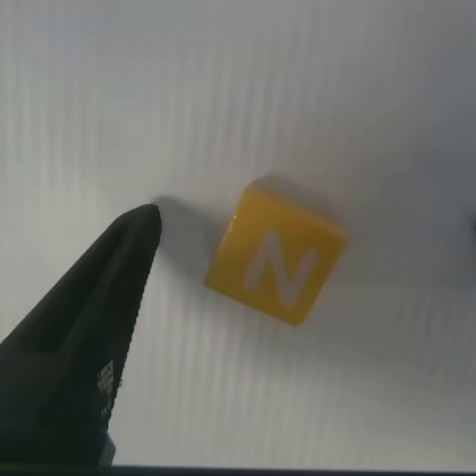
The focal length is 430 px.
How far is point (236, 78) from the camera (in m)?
0.116
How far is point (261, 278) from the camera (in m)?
0.114
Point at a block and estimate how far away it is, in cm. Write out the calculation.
Position in the image: (282, 245)
Edges: (225, 233), (324, 280)
Size in pixels = sqrt((324 - 225)^2 + (280 - 233)^2) = 110 px
True size: about 2.9 cm
Distance from the camera = focal length * true size / size in pixels = 430 * 2.9 / 110 = 11.3 cm
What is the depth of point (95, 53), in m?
0.116
